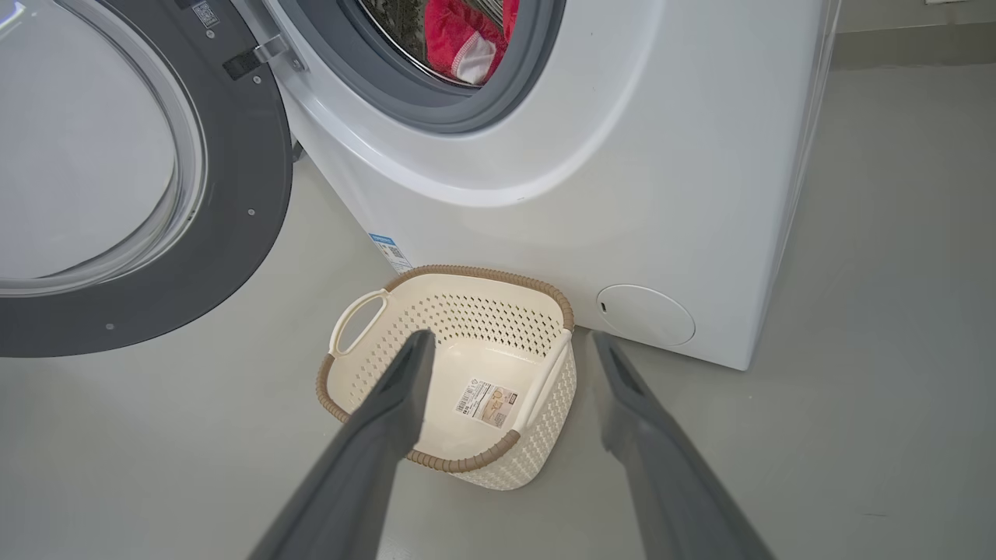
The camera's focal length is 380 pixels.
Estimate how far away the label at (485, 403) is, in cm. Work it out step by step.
Physical size ≈ 4.9 cm
Endpoints: (480, 420), (493, 383)
Apparent size = √((493 − 480)² + (420 − 383)²) = 39 px
Depth = focal length × physical size ÷ apparent size = 380 × 4.9 ÷ 39 = 47.7 cm
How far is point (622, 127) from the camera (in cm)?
26.6
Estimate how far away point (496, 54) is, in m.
0.411
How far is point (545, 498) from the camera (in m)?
0.394
